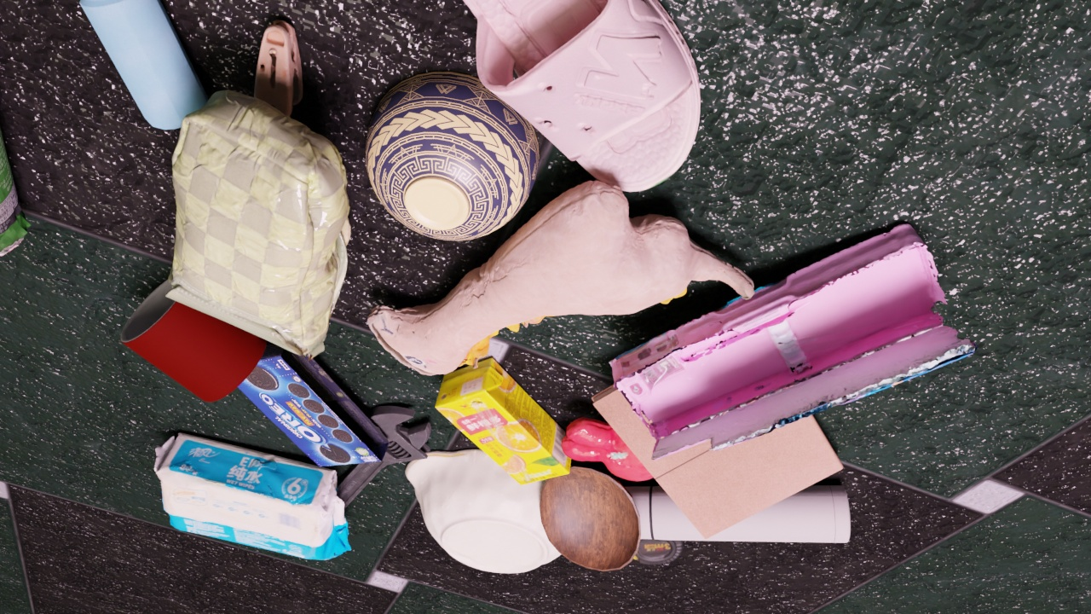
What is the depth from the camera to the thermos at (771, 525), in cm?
75.7
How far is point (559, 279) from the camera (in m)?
0.548
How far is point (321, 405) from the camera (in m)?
0.702
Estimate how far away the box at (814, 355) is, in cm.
53.9
